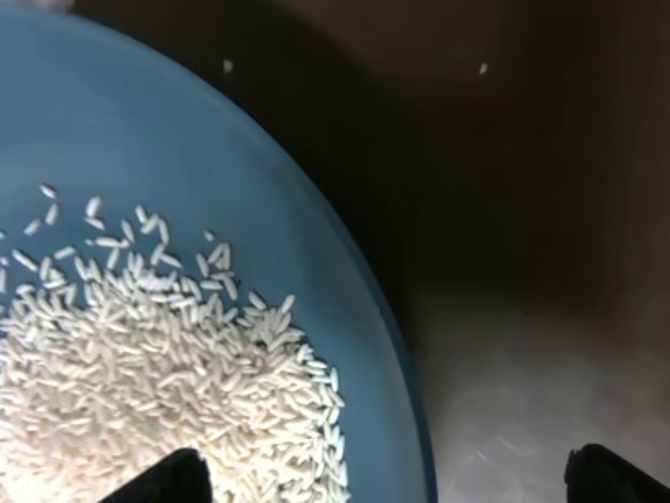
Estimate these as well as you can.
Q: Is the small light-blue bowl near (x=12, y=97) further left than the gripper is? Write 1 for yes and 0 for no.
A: 1
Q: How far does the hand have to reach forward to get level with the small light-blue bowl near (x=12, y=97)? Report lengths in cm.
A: 6 cm
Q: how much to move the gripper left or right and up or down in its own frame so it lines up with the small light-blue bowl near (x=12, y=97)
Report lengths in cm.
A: 8 cm to the left, then 6 cm up
